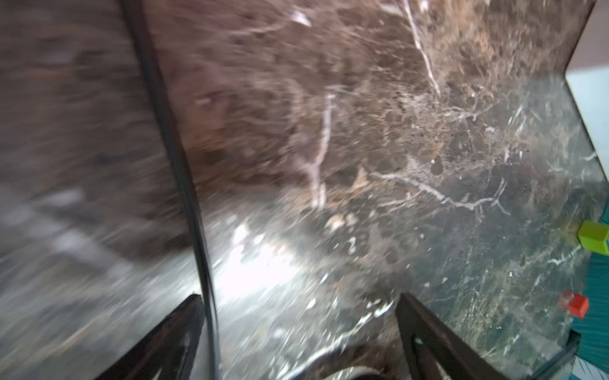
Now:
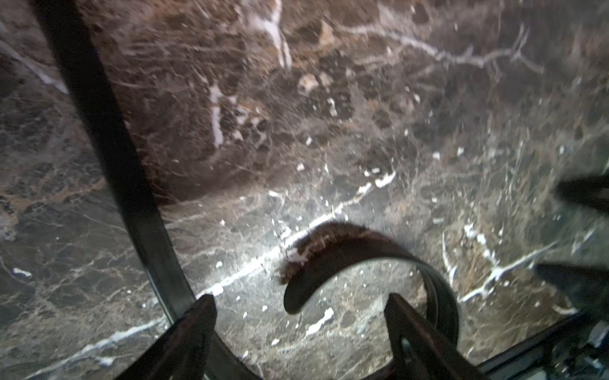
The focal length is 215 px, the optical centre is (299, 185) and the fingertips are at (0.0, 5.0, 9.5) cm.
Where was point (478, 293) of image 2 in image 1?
out of view
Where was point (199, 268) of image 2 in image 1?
out of view
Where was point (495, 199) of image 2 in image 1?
[462, 317]
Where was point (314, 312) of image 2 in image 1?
out of view
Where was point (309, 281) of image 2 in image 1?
out of view
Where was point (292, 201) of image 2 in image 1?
[297, 338]
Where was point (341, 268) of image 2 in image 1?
out of view
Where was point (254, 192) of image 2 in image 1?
[259, 333]
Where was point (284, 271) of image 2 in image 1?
out of view
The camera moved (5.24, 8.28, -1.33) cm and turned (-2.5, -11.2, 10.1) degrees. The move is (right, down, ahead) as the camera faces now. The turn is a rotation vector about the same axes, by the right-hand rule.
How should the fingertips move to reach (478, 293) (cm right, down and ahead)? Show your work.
Same point in image 1: out of view, so can't triangulate
Depth: about 24.5 cm
Right of the camera: about 20.6 cm
Down from the camera: about 11.6 cm
Offset = (right, down, depth) - fingertips = (20.6, 11.6, 24.5) - (0.0, 5.0, 9.5) = (20.6, 6.6, 15.0) cm
Would the fingertips close on that exact spot? no
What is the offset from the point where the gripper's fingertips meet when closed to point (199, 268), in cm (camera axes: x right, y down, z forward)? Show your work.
Same point in image 1: out of view, so can't triangulate
Depth: about 16.1 cm
Right of the camera: about -7.5 cm
Down from the camera: about 5.8 cm
Offset = (right, down, depth) - fingertips = (-7.5, 5.8, 16.1) - (0.0, 5.0, 9.5) = (-7.5, 0.8, 6.6) cm
Would the fingertips close on that exact spot? no
